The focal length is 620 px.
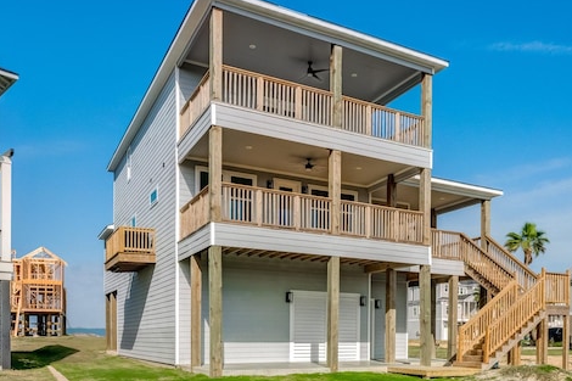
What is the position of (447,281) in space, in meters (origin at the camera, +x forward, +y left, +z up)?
(23.53, -6.14, -3.47)

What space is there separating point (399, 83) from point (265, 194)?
707 cm

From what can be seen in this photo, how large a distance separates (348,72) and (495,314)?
8708 millimetres

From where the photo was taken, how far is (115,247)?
21.4 meters

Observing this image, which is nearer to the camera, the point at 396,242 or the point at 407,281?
the point at 396,242

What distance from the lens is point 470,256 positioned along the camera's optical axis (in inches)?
867

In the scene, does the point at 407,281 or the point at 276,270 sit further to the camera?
the point at 407,281

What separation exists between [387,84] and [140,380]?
12356mm

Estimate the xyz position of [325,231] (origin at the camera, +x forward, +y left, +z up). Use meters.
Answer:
(17.08, -1.09, -1.13)

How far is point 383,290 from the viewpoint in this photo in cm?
2200

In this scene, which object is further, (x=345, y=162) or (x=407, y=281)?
(x=407, y=281)

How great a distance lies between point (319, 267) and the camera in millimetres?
20021

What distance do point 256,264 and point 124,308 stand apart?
9.65m

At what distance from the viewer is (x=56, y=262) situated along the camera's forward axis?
141ft

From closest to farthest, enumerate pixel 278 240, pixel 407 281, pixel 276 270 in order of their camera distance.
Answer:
pixel 278 240 → pixel 276 270 → pixel 407 281

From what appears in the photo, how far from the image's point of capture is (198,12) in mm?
16387

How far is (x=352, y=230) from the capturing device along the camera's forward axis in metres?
17.8

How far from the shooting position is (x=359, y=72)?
20084mm

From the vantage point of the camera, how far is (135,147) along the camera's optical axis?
25.5 metres

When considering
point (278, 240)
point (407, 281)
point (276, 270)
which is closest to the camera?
point (278, 240)

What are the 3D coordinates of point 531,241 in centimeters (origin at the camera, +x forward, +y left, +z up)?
(4998, -1991, -415)

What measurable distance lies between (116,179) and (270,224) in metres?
15.9

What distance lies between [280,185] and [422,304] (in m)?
5.82
